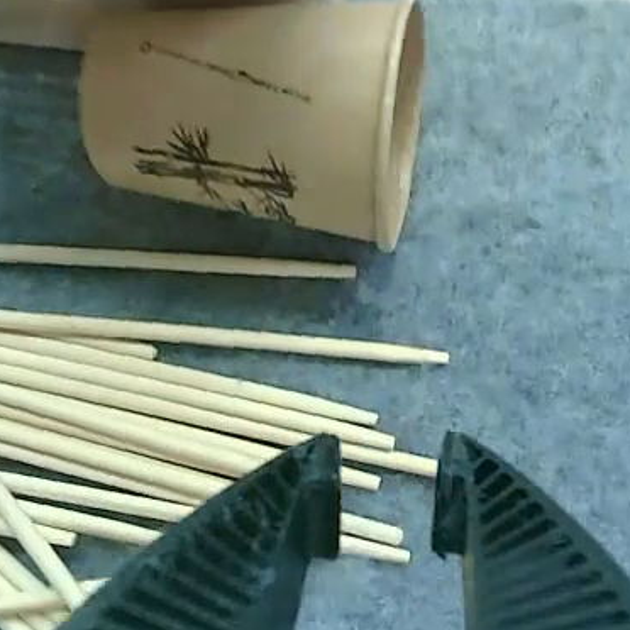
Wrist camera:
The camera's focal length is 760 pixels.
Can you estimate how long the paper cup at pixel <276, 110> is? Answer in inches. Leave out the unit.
3.9
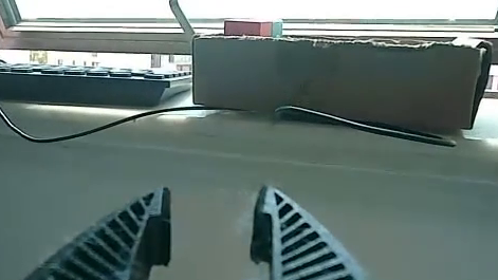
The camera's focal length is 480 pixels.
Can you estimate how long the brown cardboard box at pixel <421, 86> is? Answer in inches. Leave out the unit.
6.9
